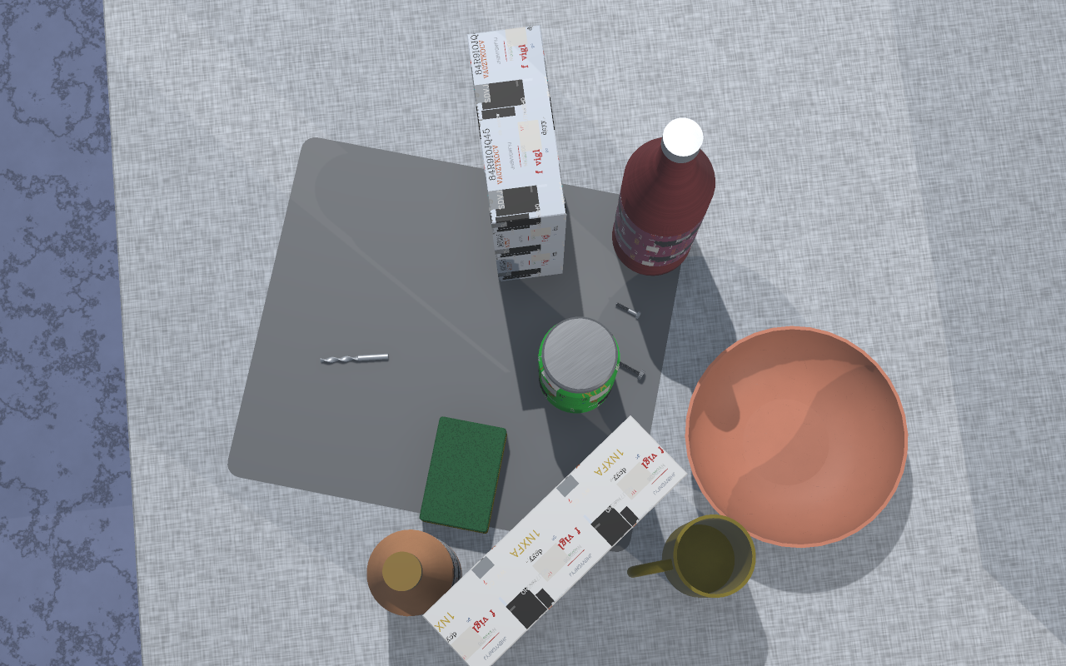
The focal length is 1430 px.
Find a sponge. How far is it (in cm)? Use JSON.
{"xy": [463, 474], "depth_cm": 129.2}
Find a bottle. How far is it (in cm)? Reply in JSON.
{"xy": [663, 200], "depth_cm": 114.5}
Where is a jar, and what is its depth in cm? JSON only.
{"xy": [578, 365], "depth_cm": 120.7}
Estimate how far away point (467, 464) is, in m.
1.294
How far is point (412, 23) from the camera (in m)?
1.401
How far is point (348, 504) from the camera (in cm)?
131.7
